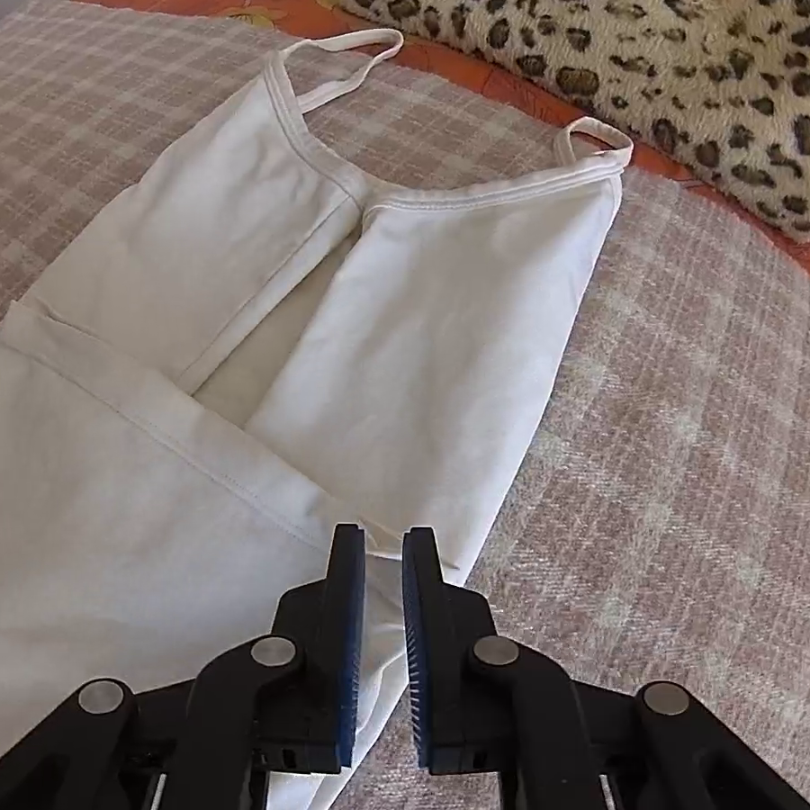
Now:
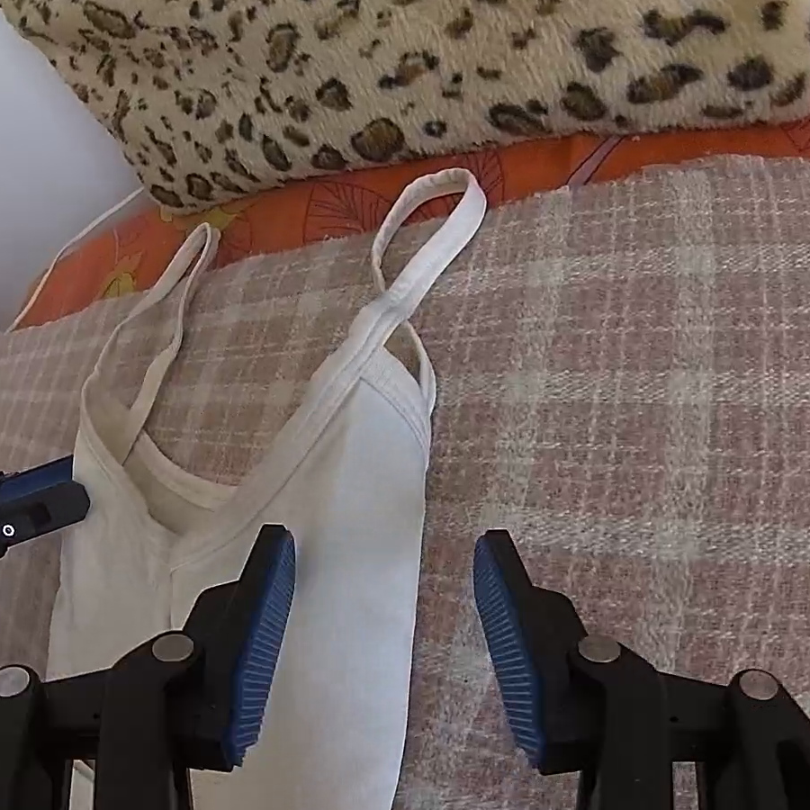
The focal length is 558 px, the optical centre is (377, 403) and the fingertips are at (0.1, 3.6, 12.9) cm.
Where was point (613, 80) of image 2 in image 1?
[734, 156]
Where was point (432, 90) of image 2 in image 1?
[638, 84]
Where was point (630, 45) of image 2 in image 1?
[755, 149]
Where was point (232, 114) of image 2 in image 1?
out of view
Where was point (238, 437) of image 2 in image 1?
[411, 167]
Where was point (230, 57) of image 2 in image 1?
out of view
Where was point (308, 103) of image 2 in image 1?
[557, 28]
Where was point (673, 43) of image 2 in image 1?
[773, 164]
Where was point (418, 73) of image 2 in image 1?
[639, 71]
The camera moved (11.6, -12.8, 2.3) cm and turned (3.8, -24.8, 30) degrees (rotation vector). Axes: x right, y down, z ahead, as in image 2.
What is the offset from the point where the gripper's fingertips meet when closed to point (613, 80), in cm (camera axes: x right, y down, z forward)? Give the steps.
In image 1: (734, 156)
Lens distortion: too large to triangulate
Depth ≈ 14.6 cm
Right of the camera ≈ 7.6 cm
Down from the camera ≈ -10.4 cm
From the fingertips = (right, down, depth) − fingertips = (7.6, -10.4, 14.6) − (0.1, 3.6, 12.9) = (7.5, -14.0, 1.7) cm
Would closing now pinch that exact spot? no
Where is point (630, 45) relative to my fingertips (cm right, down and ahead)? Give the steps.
In image 1: (755, 149)
Lens distortion: too large to triangulate
Depth ≈ 13.3 cm
Right of the camera ≈ 7.8 cm
Down from the camera ≈ -11.1 cm
From the fingertips = (right, down, depth) − fingertips = (7.8, -11.1, 13.3) − (0.1, 3.6, 12.9) = (7.7, -14.7, 0.4) cm
Would closing now pinch that exact spot? no
